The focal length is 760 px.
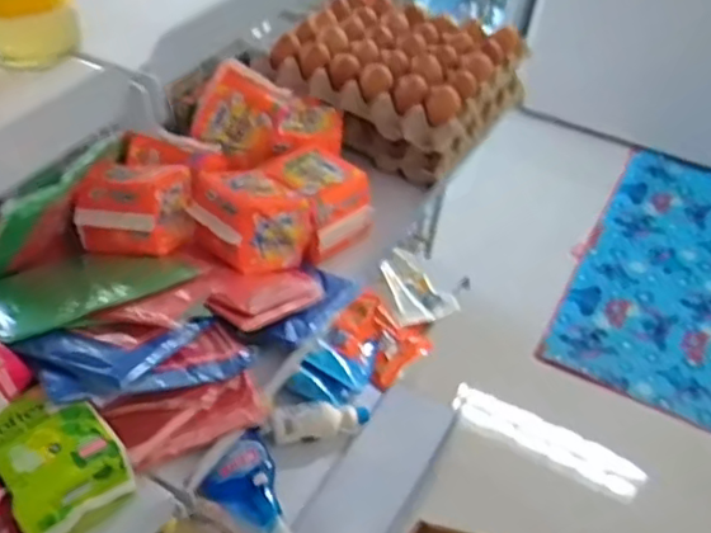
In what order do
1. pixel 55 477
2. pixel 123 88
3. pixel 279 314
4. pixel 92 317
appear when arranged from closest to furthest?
pixel 123 88 < pixel 55 477 < pixel 92 317 < pixel 279 314

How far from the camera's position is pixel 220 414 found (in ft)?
2.204

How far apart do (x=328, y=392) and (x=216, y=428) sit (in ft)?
1.854

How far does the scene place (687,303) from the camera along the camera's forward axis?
2.201 metres

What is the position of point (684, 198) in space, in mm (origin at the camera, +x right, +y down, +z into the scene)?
(1031, -217, 2624)

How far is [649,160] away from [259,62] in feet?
6.752

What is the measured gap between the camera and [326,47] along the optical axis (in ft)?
3.462

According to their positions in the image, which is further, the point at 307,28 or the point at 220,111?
the point at 307,28

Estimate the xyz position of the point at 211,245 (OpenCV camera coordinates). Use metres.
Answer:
(-0.157, -0.022, 0.795)

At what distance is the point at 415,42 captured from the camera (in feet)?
3.438

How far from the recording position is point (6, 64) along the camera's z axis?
0.381 meters

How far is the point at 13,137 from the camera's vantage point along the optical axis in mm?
321

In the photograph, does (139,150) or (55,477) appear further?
(139,150)

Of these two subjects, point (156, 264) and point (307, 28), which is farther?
point (307, 28)

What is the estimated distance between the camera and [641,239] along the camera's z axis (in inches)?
93.89

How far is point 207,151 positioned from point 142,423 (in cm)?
34.0

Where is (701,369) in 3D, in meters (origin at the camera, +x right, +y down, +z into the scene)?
(0.843, 0.259, 2.045)

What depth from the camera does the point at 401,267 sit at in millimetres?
1401

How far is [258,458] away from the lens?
107.6cm

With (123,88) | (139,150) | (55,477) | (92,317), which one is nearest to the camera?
(123,88)

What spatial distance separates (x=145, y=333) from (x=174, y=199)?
6.99 inches

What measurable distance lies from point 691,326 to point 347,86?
58.55 inches

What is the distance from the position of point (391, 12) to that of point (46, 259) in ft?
2.051
